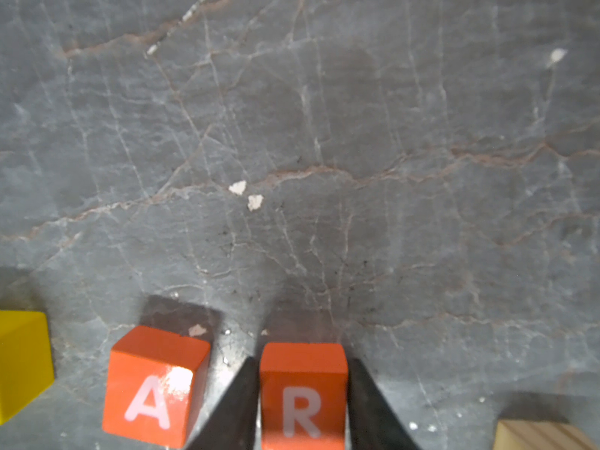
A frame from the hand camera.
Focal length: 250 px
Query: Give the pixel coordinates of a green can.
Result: can't see any green can
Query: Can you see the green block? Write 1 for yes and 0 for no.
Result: 0
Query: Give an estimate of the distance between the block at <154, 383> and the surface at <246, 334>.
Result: 32 millimeters
